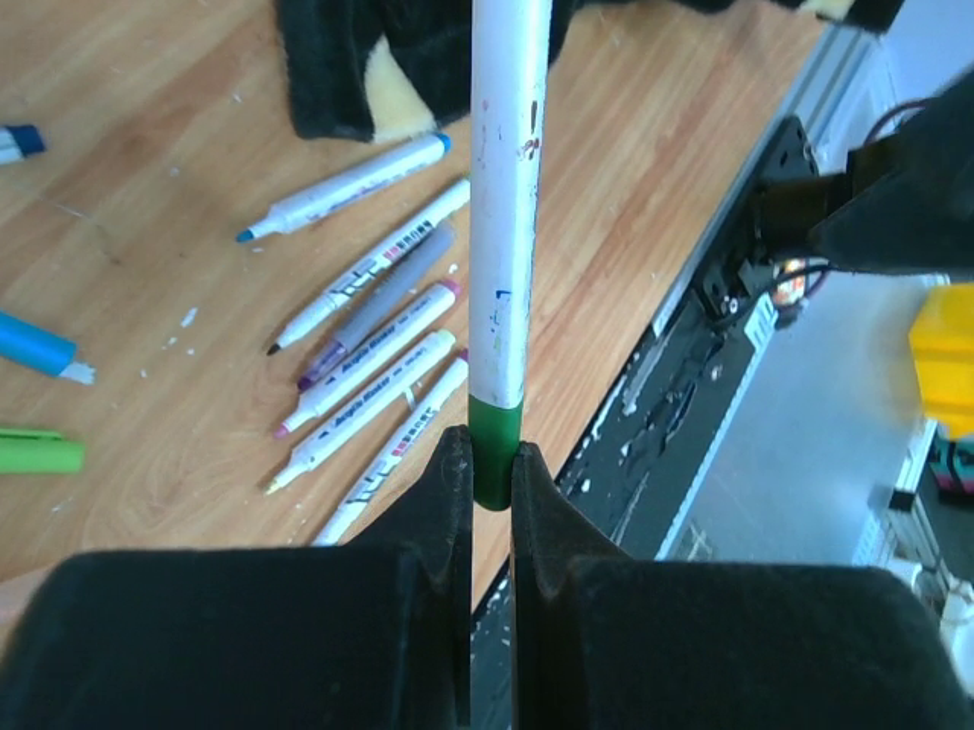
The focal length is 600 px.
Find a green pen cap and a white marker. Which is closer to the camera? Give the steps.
Green pen cap: pixel (28, 452), depth ≈ 19.2 cm
White marker: pixel (332, 434), depth ≈ 25.9 cm
Comparison: 19.2 < 25.9
Closer: green pen cap
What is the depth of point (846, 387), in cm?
63.1
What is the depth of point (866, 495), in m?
0.688
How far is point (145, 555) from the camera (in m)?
0.034
